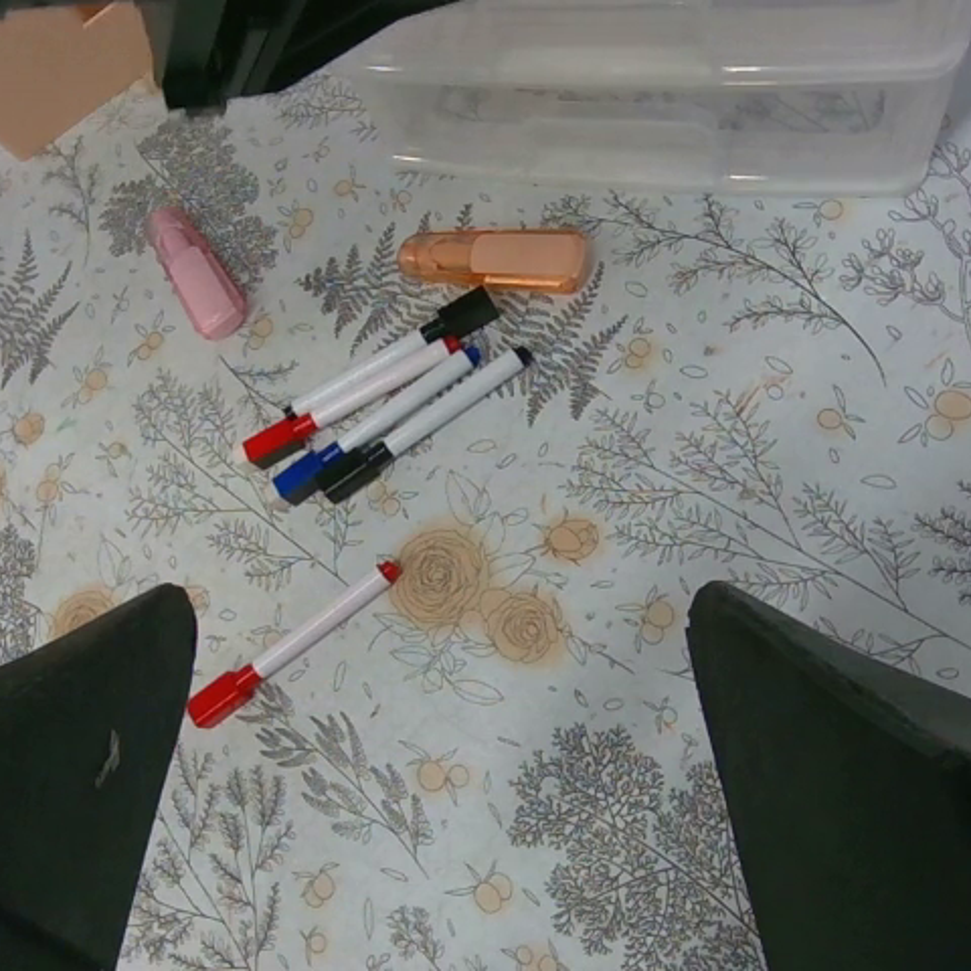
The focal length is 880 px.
Input: To shift the view from the orange highlighter at pixel (470, 257) toward the pink highlighter at pixel (213, 302), should the camera pan right or left?
Output: left
Input: Scanning the picture left to right like English text, which would you reach first, the pink highlighter at pixel (213, 302) or the orange highlighter at pixel (470, 257)?
Output: the pink highlighter
